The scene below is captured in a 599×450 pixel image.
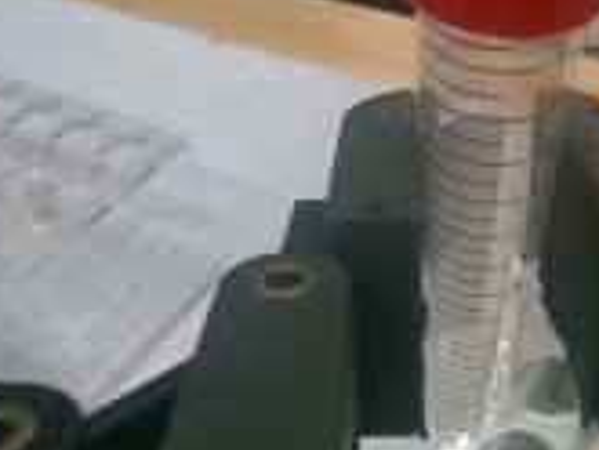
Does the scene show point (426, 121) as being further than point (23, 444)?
Yes

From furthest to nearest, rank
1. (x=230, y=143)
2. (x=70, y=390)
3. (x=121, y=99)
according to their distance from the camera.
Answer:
1. (x=121, y=99)
2. (x=230, y=143)
3. (x=70, y=390)

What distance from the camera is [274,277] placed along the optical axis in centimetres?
7.5

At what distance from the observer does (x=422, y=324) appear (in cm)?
8.0

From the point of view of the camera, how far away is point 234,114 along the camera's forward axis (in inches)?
16.84

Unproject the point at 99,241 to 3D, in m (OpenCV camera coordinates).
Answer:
(-0.074, 0.006, 0.318)

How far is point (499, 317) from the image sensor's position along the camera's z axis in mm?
102

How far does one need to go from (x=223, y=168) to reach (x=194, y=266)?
0.072 meters

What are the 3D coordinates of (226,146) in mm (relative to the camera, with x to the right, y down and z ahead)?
(-35, -40, 409)

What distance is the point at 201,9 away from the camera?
1.864ft

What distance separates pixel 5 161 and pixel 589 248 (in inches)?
10.24

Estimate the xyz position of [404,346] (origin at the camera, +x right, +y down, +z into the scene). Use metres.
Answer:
(0.011, 0.012, 0.080)

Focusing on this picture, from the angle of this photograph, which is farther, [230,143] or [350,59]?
[350,59]

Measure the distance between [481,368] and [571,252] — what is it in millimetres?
33

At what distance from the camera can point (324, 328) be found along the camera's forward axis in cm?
6.7

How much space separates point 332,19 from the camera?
0.531 meters

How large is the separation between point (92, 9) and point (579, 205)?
1.674 ft

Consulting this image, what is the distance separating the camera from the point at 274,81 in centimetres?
44.6

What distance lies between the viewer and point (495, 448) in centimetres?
18.2

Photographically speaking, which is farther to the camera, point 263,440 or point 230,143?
point 230,143

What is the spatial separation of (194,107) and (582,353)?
37.4 centimetres

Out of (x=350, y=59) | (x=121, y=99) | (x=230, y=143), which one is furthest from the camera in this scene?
(x=350, y=59)

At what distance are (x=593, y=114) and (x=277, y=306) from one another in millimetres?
47
